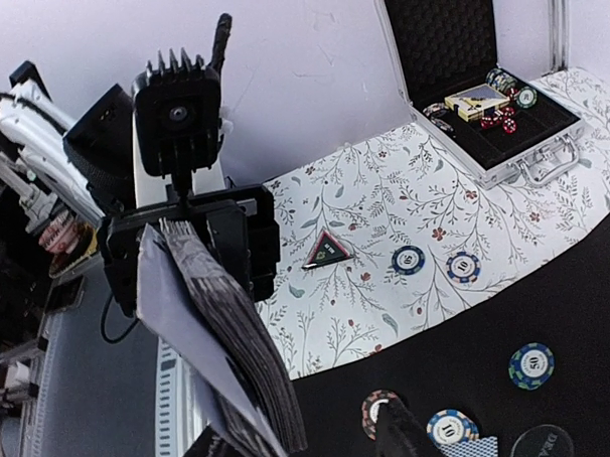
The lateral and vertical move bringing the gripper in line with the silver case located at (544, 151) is 12.3 inches right and 1.4 inches up.
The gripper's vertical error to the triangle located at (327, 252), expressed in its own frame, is 4.5 inches down.
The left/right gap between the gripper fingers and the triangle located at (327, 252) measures 1.0 inches right.
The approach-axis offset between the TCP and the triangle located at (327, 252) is 13.0 inches.
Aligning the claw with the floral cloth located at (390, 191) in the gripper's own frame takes 4.5 inches right and 2.0 inches down.
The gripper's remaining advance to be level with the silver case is 12.6 inches.
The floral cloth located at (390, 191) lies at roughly 18.4 inches from the camera.
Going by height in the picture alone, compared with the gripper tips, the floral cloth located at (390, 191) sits higher.
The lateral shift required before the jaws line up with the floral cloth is 4.5 inches right.
